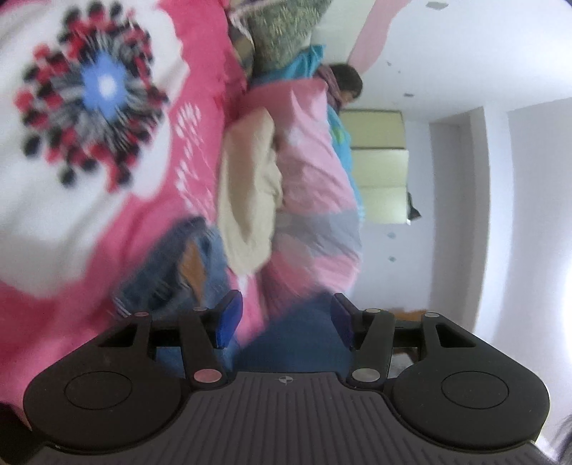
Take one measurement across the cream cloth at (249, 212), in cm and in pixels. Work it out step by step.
Physical size ≈ 30.0 cm
Edges: (248, 276), (251, 112)
Size in pixels = √((251 - 248)² + (276 - 112)²) = 164 px
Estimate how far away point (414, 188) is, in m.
2.628
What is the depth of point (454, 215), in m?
2.613
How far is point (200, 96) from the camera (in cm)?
28.9
